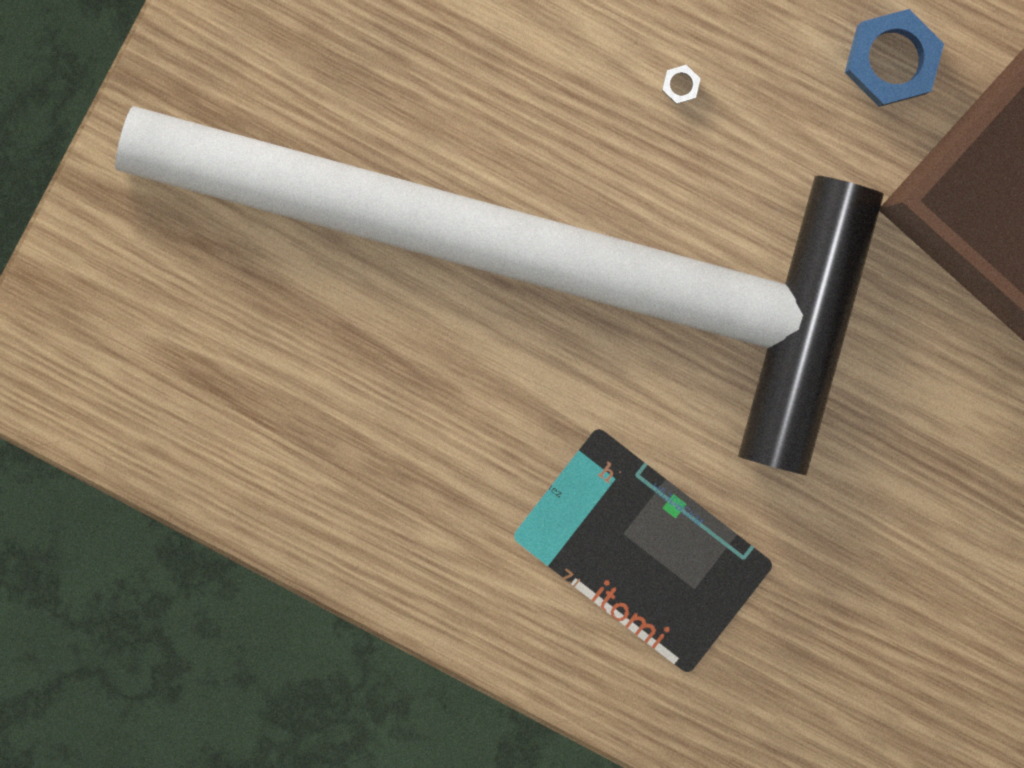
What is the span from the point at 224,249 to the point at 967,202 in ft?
0.929

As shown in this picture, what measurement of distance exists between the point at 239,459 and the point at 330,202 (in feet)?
0.350

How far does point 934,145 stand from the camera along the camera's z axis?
119.1 centimetres

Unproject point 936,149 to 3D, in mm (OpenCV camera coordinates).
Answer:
(159, -88, 1171)

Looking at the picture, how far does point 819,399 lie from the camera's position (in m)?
1.170

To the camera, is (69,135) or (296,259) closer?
(296,259)

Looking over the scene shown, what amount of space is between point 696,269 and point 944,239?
3.98 inches

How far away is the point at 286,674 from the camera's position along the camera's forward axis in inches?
75.71

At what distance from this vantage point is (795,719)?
3.920 ft

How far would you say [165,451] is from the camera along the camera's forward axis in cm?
119.3

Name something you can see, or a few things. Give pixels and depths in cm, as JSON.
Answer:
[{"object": "card", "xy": [643, 550], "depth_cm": 119.3}, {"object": "hammer", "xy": [564, 257], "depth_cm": 116.6}]

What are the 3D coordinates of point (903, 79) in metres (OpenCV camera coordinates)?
(0.149, -0.116, 1.190)

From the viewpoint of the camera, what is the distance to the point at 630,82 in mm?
1190

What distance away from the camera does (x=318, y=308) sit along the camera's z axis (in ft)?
3.910

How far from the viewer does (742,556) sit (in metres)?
1.193

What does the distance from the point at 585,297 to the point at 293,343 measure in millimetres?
113

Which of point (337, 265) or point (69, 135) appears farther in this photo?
point (69, 135)
